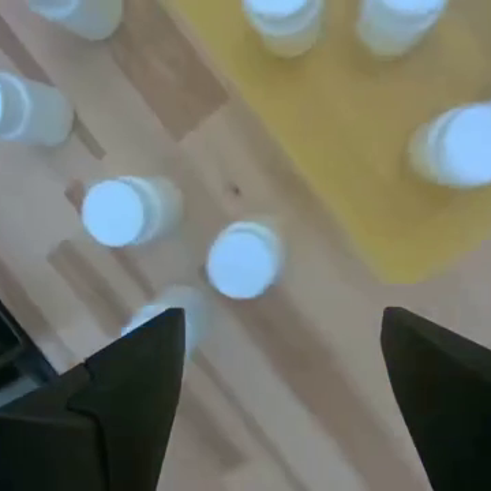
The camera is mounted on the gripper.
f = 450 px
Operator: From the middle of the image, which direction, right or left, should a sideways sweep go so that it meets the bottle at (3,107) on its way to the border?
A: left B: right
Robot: A
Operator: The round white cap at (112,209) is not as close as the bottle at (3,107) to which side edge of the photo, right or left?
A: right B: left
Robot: B
